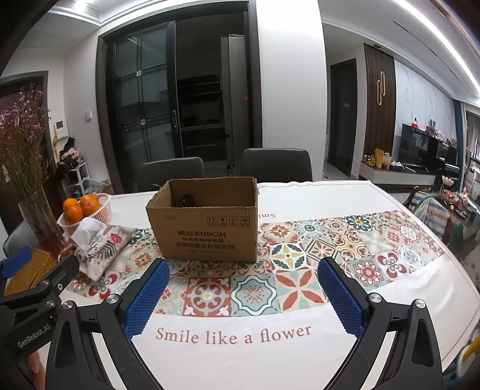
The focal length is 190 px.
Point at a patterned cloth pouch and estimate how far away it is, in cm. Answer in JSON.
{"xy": [109, 241], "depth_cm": 39.8}
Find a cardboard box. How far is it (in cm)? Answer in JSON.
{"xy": [219, 229], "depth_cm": 35.9}
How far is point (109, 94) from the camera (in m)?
1.205
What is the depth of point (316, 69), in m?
1.160
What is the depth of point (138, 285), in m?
0.077
